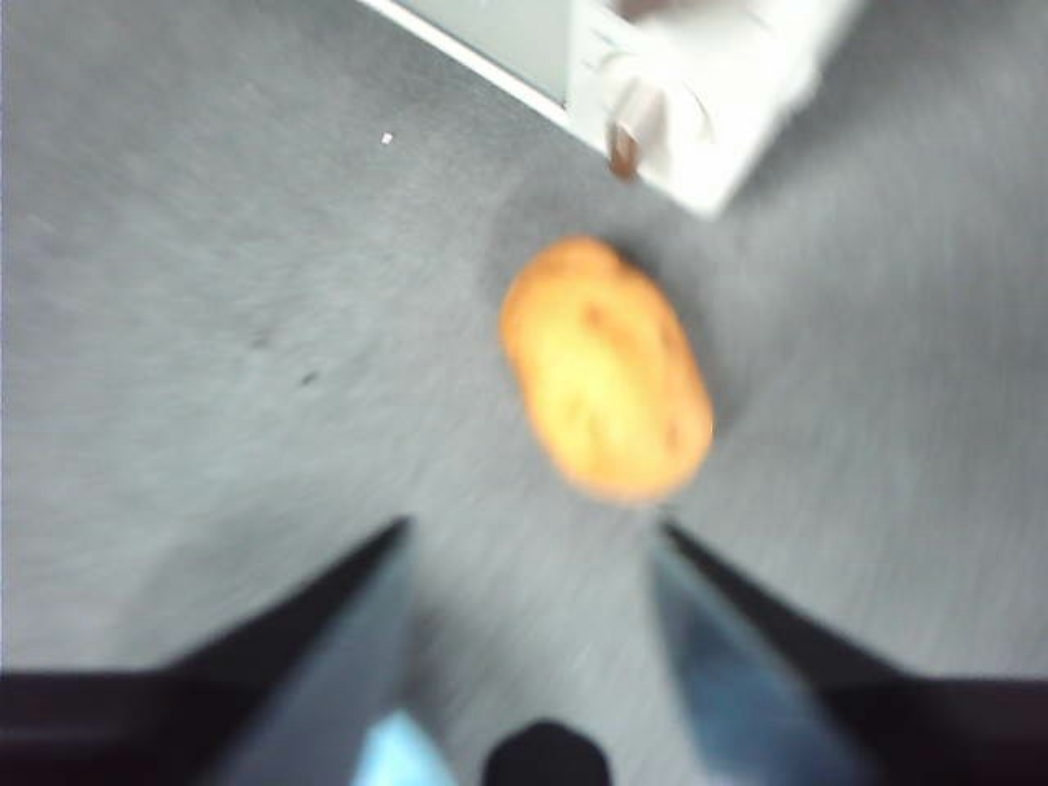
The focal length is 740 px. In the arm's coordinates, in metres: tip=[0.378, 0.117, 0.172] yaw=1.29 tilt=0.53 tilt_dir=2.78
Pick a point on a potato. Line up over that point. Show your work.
Potato: pixel (595, 343)
Spot straight below the gripper: (514, 520)
Gap right in the image ≈ 0.026 m
Gap up in the image ≈ 0.059 m
Image right, in the arm's axes = (cos(yaw), sin(yaw)) = (cos(1.29), sin(1.29)) = (0.277, 0.961)
Image up, in the arm's axes = (-sin(yaw), cos(yaw)) = (-0.961, 0.277)
Move = gap right × image right + gap up × image up = 0.026 × (0.277, 0.961) + 0.059 × (-0.961, 0.277) = (-0.049, 0.041) m
Target = tip + move = (0.378, 0.117) + (-0.049, 0.041) = (0.329, 0.158) m
Length of the move = √((-0.049)² + 0.041²) = 0.064 m
Already lined up (within 0.02 m)? 0.064 ≥ 0.02, so no
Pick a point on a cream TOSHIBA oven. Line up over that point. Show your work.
Cream TOSHIBA oven: pixel (678, 89)
Spot straight below the gripper: (514, 520)
Gap right in the image ≈ 0.043 m
Gap up in the image ≈ 0.123 m
Image right, in the arm's axes = (cos(yaw), sin(yaw)) = (cos(1.29), sin(1.29)) = (0.277, 0.961)
Image up, in the arm's axes = (-sin(yaw), cos(yaw)) = (-0.961, 0.277)
Move = gap right × image right + gap up × image up = 0.043 × (0.277, 0.961) + 0.123 × (-0.961, 0.277) = (-0.106, 0.075) m
Target = tip + move = (0.378, 0.117) + (-0.106, 0.075) = (0.272, 0.192) m
Length of the move = √((-0.106)² + 0.075²) = 0.130 m
Already lined up (within 0.02 m)? 0.130 ≥ 0.02, so no
